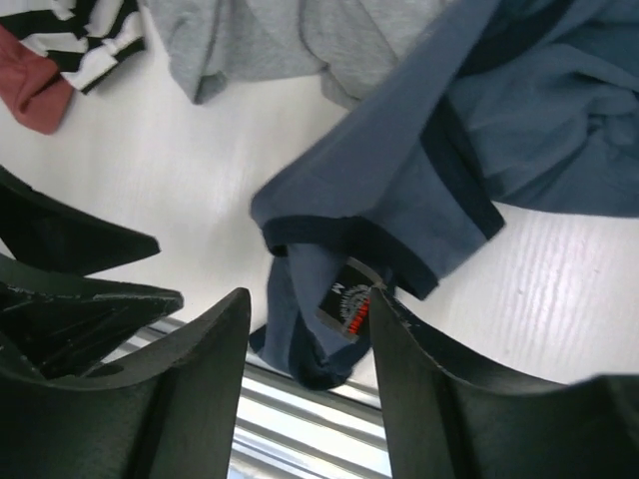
Distance of point (155, 230) from the lens?
1) 79.6 cm 2) 36.5 cm
Answer: 2) 36.5 cm
dist point (28, 37) to point (277, 289)?
1) 47.1 cm 2) 32.0 cm
Answer: 2) 32.0 cm
Tell me the distance between the camera and point (28, 37).
1) 34.6 cm 2) 17.0 cm 3) 70.3 cm
Answer: 1) 34.6 cm
Which one is more distant from the lens: point (50, 365) or point (277, 289)?
1) point (50, 365) 2) point (277, 289)
Answer: 2) point (277, 289)
Depth ordering question: point (627, 303) in front of point (198, 99) relative to the camera?
1) Yes 2) No
Answer: 1) Yes
Quick one: depth of point (26, 217)?
1) 11.5 cm 2) 21.6 cm
Answer: 2) 21.6 cm
Now find how far point (26, 217) is from point (627, 303).
1) 21.4 cm 2) 37.8 cm
Answer: 2) 37.8 cm
